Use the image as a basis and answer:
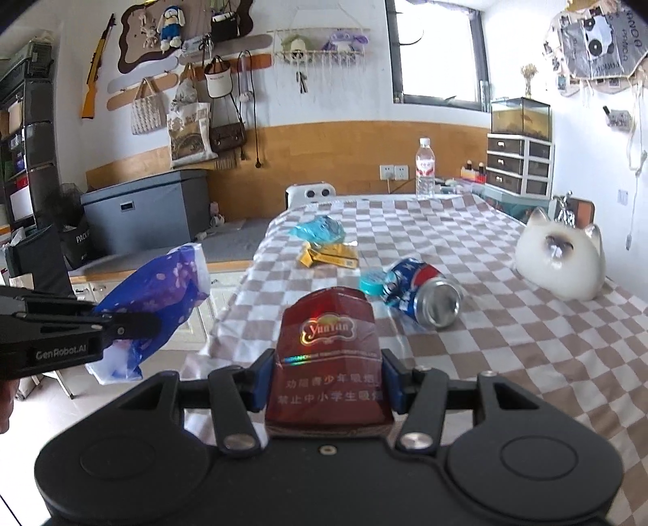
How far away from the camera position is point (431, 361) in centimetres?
28.1

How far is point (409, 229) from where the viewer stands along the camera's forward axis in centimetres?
68.6

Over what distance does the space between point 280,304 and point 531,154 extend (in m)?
1.317

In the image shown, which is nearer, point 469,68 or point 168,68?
point 168,68

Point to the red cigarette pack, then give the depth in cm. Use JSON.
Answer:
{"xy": [330, 360], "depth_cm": 11.8}

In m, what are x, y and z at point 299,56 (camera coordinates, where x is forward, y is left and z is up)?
(1.278, 0.170, 1.204)

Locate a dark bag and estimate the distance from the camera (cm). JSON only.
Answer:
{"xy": [79, 240], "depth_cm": 123.5}

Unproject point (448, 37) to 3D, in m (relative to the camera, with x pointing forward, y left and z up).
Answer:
(1.333, -0.746, 1.555)

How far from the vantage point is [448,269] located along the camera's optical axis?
18.78 inches

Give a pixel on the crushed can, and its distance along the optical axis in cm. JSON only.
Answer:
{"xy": [421, 297], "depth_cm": 31.6}

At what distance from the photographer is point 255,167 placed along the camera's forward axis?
1.592m

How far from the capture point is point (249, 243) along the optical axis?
4.358 feet

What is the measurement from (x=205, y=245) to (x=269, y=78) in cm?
99.3

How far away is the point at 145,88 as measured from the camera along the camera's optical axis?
4.321 ft

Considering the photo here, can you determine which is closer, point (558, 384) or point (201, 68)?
point (558, 384)

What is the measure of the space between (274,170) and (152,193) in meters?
0.686

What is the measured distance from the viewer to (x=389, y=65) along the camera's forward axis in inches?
53.94

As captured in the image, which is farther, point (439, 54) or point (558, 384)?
point (439, 54)

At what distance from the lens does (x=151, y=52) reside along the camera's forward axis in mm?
1215

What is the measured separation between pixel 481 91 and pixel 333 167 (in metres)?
1.100
